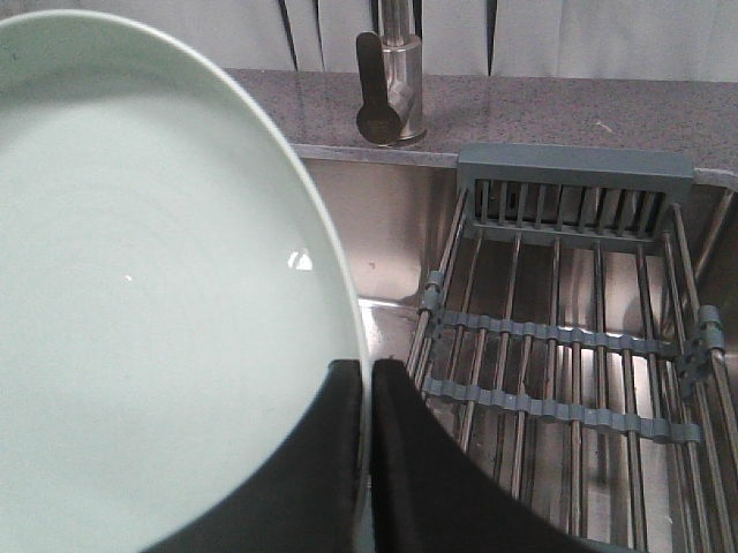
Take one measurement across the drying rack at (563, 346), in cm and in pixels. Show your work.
Physical size ≈ 18.8 cm
Edges: (412, 344), (723, 350)
Size in the image = √((723 - 412)² + (350 - 344)²) = 311 px
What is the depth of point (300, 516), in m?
0.064
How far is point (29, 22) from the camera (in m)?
0.139
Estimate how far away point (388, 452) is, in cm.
8.3
